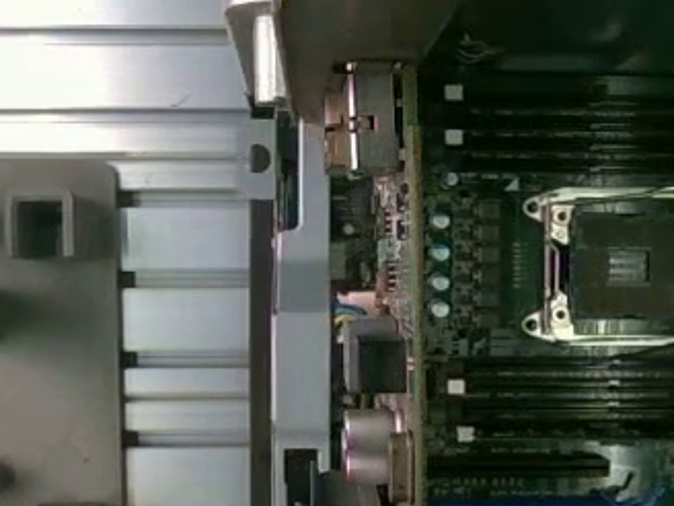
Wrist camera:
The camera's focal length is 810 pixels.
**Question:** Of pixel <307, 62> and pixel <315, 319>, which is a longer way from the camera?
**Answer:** pixel <315, 319>

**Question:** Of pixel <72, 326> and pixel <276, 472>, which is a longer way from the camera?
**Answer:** pixel <72, 326>

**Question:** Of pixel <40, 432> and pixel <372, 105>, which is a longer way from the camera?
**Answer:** pixel <40, 432>

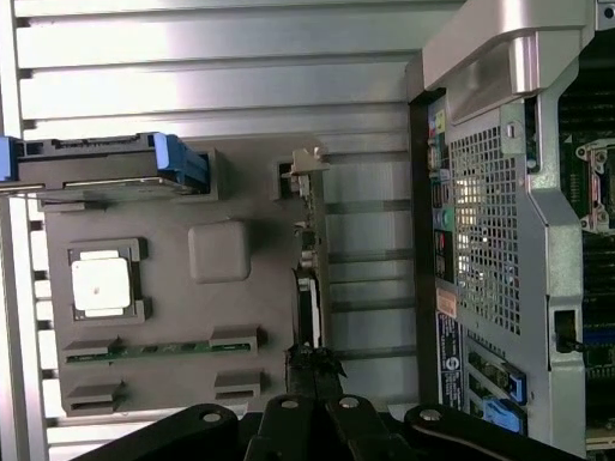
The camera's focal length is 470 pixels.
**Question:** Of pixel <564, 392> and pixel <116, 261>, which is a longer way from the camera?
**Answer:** pixel <116, 261>

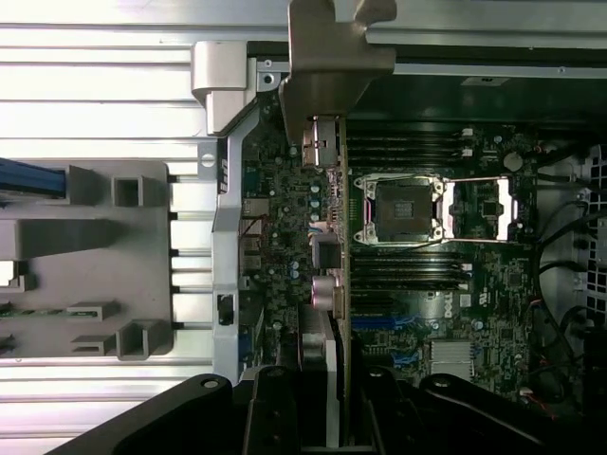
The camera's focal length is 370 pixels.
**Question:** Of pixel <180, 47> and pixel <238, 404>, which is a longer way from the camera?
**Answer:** pixel <180, 47>

